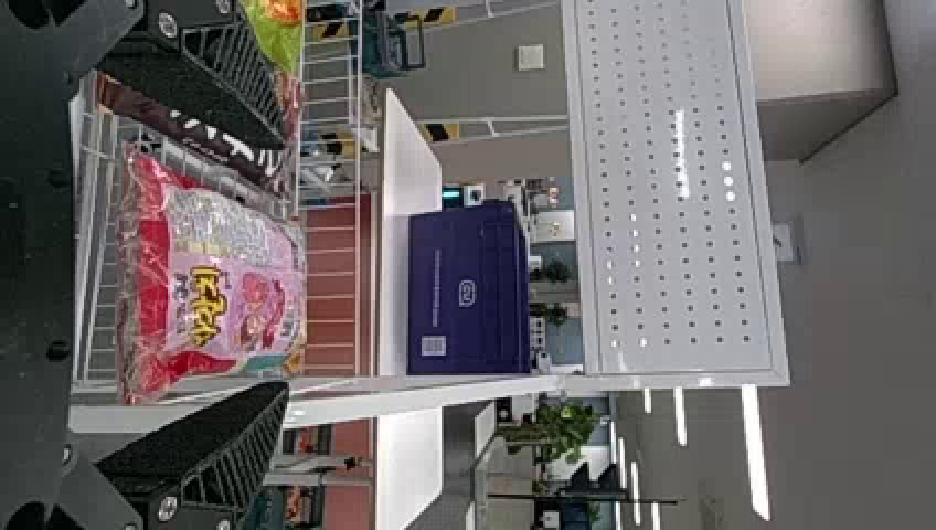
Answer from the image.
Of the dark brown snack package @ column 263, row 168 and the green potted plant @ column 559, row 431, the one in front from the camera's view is the dark brown snack package.
